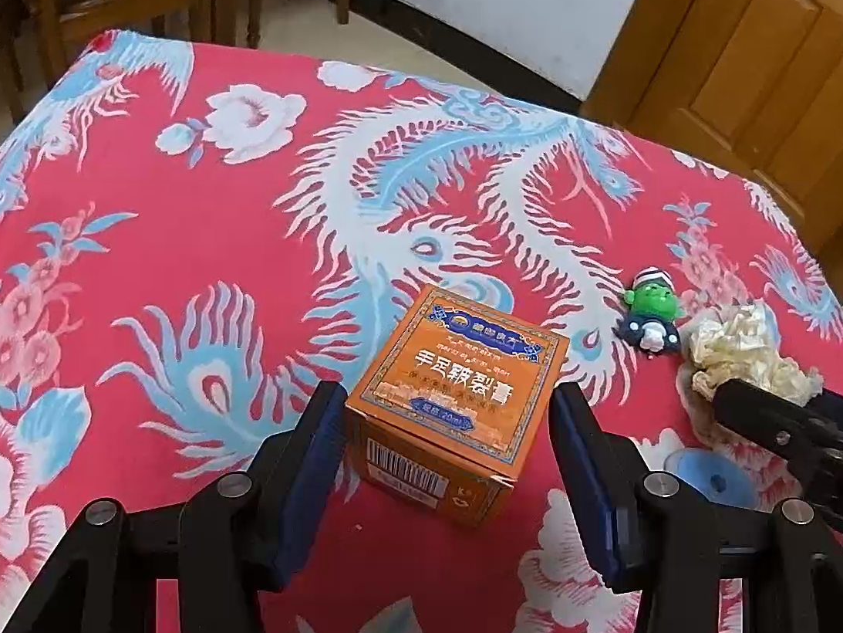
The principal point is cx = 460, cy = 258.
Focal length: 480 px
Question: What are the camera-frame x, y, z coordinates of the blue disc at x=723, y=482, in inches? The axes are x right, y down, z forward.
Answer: 4.6, 3.6, 6.5

